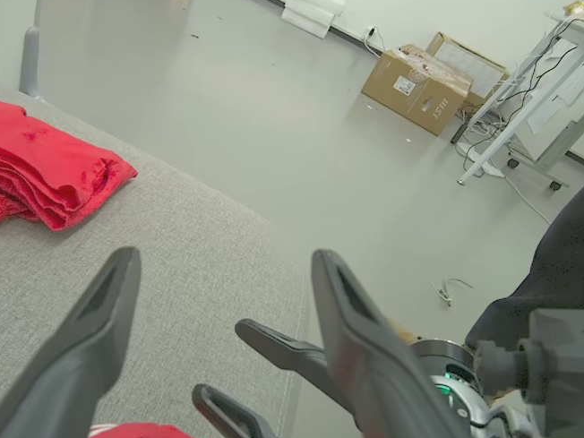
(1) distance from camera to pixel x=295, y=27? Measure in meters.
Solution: ~3.635 m.
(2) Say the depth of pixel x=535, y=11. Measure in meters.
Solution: ~3.416 m.
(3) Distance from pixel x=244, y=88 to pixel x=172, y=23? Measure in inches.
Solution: ~28.6 in.
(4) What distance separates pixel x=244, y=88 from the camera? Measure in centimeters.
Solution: ~223.1 cm.
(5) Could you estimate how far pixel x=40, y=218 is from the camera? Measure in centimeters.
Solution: ~30.1 cm.
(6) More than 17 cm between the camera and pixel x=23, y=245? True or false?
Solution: True.
